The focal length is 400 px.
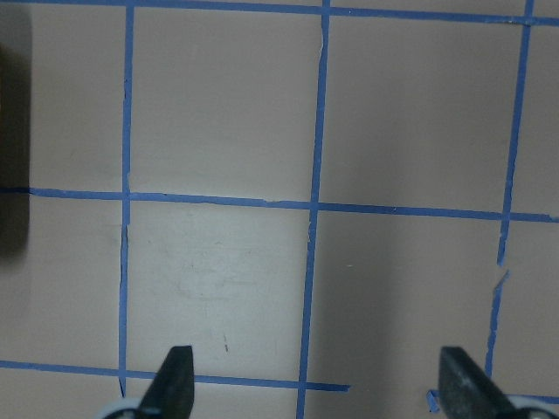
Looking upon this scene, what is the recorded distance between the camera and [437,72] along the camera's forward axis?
0.491 meters

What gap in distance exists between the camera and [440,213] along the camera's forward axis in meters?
0.507

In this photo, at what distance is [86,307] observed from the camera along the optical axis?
529mm

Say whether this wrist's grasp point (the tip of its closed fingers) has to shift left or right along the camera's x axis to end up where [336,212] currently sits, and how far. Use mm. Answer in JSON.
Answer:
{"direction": "right", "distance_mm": 56}

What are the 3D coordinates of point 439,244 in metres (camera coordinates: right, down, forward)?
(0.198, 0.046, 0.511)

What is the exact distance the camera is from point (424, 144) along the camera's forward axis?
50.0 cm

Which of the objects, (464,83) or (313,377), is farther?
(313,377)

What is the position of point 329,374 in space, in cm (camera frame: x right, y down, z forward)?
(6.1, 21.8, 53.0)

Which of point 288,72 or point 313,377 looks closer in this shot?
point 288,72

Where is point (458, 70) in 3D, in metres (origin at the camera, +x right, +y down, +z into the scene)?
(0.214, -0.169, 0.491)

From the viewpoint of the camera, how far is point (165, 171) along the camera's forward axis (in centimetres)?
51.0

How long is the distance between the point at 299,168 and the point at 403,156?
0.131m

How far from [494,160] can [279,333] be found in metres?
0.348

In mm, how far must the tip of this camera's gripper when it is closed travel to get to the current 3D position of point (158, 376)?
63

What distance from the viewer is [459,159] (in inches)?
19.71

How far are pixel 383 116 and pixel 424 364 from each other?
12.75 inches

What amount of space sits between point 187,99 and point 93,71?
122 millimetres

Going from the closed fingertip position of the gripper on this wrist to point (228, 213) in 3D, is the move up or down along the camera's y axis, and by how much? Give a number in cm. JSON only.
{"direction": "up", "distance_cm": 5.3}

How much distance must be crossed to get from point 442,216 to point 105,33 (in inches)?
18.72

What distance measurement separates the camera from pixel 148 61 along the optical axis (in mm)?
498

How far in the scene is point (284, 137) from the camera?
1.650 ft

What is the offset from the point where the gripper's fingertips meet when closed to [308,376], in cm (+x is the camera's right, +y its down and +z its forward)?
(2.2, 16.3, 37.1)

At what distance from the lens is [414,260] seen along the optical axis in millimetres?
514

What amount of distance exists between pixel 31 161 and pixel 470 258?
0.572 meters
